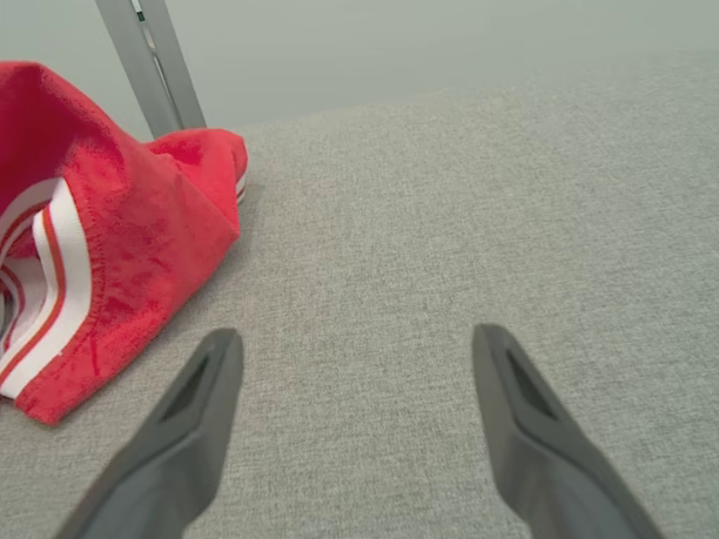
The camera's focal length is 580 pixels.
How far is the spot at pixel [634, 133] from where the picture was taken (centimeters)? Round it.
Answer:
34 cm.
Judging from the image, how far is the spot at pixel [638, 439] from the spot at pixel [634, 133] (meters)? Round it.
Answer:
0.21 m.
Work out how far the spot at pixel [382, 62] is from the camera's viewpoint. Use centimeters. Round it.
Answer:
74 cm.
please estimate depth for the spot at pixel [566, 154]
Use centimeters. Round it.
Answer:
33 cm.
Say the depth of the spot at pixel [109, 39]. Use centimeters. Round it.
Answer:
69 cm.
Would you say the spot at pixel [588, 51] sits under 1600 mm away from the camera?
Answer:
Yep.
